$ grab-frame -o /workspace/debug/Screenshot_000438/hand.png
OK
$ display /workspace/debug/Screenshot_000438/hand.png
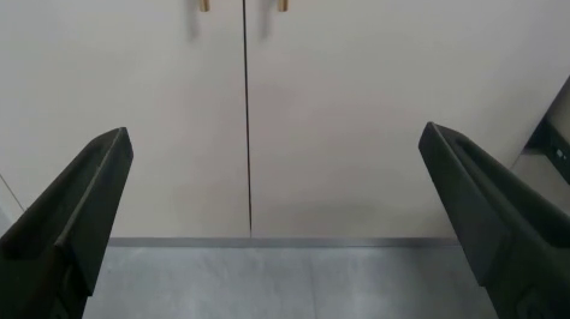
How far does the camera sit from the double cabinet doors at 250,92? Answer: 430 mm.
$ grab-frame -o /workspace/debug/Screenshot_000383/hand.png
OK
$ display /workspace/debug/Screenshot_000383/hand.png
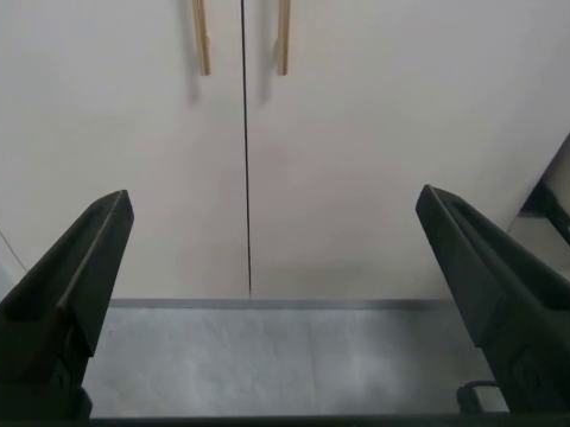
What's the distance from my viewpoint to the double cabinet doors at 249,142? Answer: 423 mm.
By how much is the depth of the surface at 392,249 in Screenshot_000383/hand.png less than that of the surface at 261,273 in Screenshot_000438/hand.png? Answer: 131 mm.
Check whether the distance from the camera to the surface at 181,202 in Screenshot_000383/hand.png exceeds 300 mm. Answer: Yes.
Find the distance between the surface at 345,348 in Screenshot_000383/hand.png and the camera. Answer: 696 mm.
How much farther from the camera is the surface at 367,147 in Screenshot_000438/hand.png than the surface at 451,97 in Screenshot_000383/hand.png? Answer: 97 mm.
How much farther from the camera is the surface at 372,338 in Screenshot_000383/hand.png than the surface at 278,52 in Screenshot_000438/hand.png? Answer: 313 mm.
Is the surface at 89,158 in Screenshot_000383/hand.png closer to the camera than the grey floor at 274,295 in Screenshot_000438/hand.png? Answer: Yes.
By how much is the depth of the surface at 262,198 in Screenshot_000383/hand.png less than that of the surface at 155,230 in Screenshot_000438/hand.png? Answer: 109 mm.
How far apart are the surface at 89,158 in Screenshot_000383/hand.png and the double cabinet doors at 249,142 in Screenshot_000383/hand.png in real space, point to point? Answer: 182 mm.
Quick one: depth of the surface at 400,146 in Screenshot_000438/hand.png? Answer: 514 mm.
